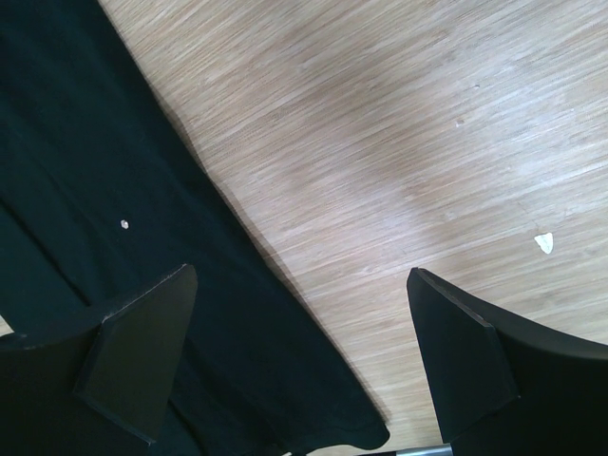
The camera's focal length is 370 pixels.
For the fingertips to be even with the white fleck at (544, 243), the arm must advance 53 mm.
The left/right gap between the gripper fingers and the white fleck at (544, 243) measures 146 mm right.
